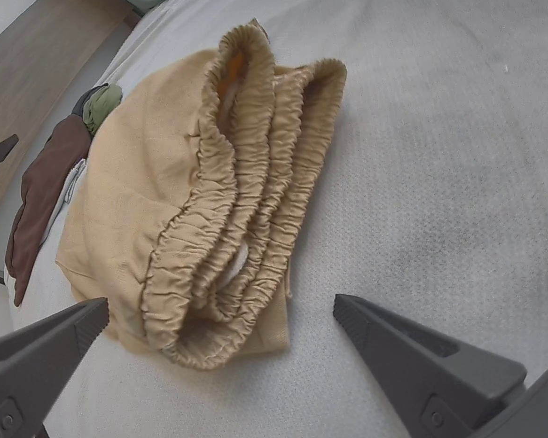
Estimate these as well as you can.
**Question:** Tell me the distance from the viewpoint to the spot at pixel x=181, y=5. In centimetres, please.
**Answer:** 48

**Question:** Camera-to-spot at pixel x=305, y=368 range? In centimetres, please.
**Answer:** 9

**Question:** Relative to the camera, is the spot at pixel x=430, y=157 nearer than the spot at pixel x=187, y=178?
**Answer:** Yes

**Question:** Can you tell if the spot at pixel x=58, y=298 is more than 10 cm away from the camera?
**Answer:** Yes

**Question:** Give the depth of the spot at pixel x=367, y=267 relative to the camera. In centimetres, please.
**Answer:** 9

**Question:** Please tell me the depth of the spot at pixel x=342, y=102 as seen from the camera. In centimetres, please.
**Answer:** 12

**Question:** The spot at pixel x=181, y=5 and the spot at pixel x=58, y=298: distance? In centimetres, please.
**Answer:** 75

